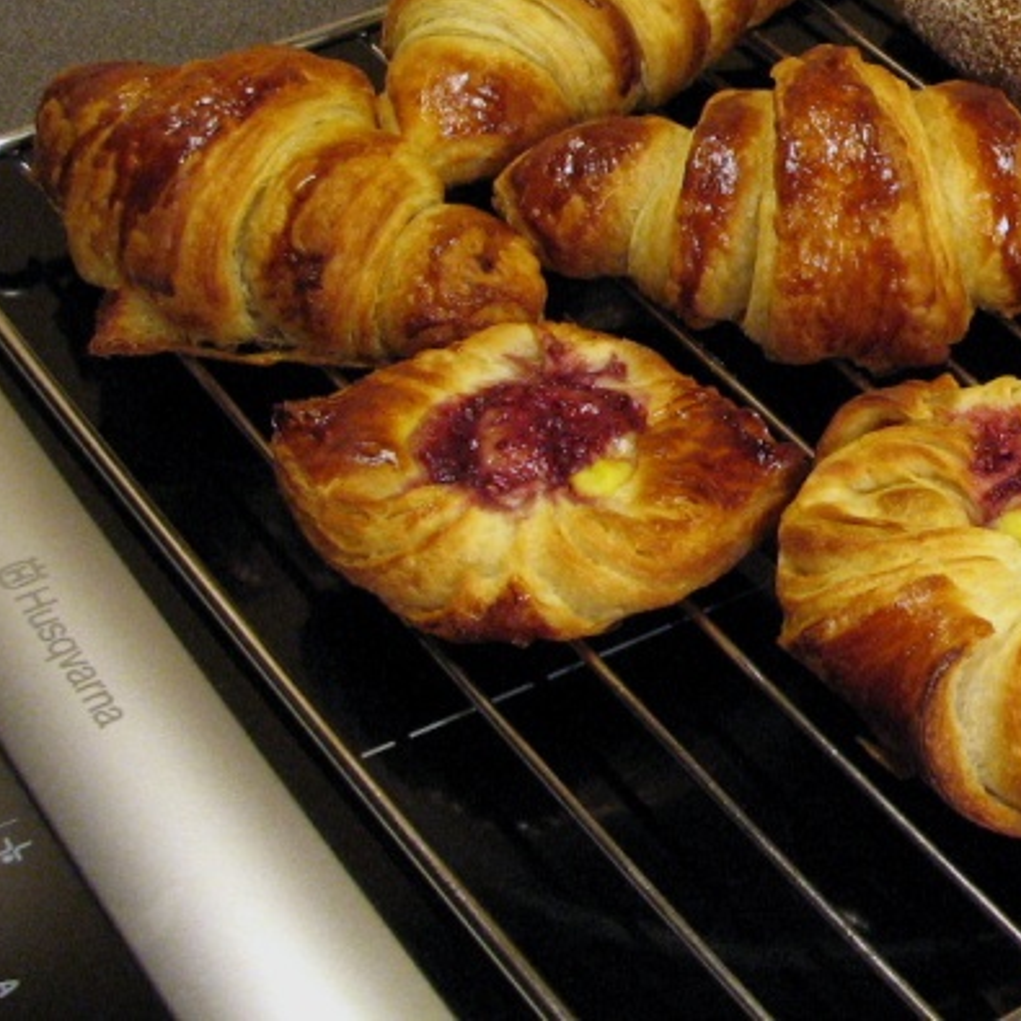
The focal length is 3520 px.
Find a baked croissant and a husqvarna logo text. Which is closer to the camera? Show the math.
Baked croissant: at (841, 205), depth ≈ 71.1 cm
Husqvarna logo text: at (58, 637), depth ≈ 64.5 cm
Comparison: 64.5 < 71.1
Answer: husqvarna logo text
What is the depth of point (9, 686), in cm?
63.2
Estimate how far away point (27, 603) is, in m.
0.651
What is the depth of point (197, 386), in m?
0.735
